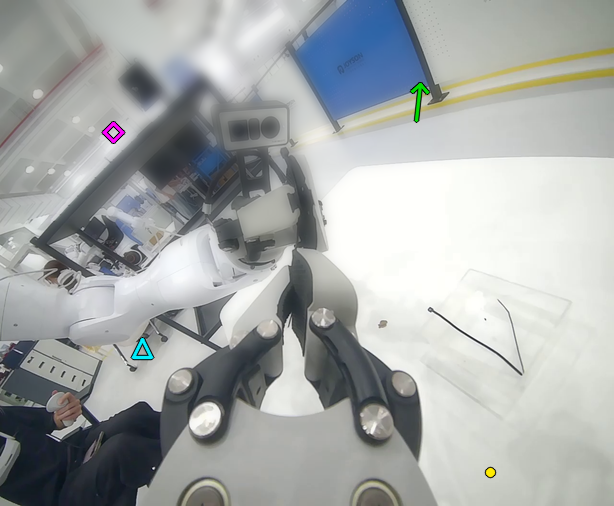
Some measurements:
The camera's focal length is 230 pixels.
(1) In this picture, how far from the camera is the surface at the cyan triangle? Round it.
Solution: About 239cm
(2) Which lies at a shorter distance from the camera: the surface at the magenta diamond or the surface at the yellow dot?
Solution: The surface at the yellow dot
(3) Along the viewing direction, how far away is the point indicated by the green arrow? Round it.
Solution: About 189cm
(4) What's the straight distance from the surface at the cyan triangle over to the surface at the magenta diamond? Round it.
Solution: About 425cm
